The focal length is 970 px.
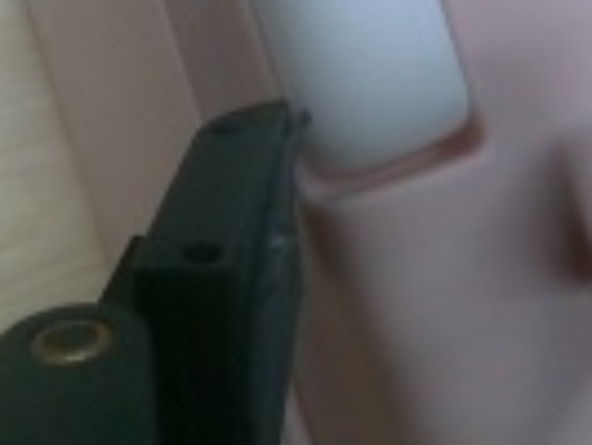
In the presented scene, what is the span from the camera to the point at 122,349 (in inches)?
2.75

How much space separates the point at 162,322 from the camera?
75 mm

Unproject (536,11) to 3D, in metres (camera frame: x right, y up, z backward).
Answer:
(0.029, 0.026, -0.114)

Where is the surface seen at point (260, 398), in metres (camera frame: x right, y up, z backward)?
(-0.003, -0.014, -0.080)

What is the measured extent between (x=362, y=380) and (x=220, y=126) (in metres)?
0.031

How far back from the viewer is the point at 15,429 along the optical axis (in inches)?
2.48

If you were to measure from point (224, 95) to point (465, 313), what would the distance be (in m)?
0.040

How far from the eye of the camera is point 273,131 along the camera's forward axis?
0.305 feet

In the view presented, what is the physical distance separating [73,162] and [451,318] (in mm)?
157

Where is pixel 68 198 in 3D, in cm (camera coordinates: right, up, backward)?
(-5.5, 0.6, -24.1)

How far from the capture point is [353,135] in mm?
99

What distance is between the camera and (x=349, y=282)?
3.92 inches

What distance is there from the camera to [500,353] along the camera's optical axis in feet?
0.346

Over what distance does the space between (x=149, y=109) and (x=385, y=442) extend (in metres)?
0.085

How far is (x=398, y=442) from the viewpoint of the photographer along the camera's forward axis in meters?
0.103

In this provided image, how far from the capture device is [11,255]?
0.775ft

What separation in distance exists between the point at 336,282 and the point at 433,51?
2.7cm
